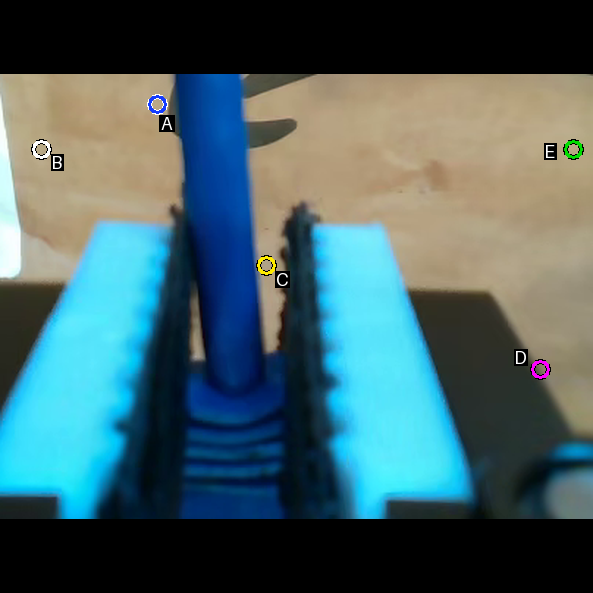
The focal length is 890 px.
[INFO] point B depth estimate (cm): 37.9
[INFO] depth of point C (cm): 40.5
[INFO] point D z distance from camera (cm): 42.9
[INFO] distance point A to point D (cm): 21.6
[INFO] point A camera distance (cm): 36.4
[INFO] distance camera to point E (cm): 36.9
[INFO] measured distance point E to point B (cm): 22.2
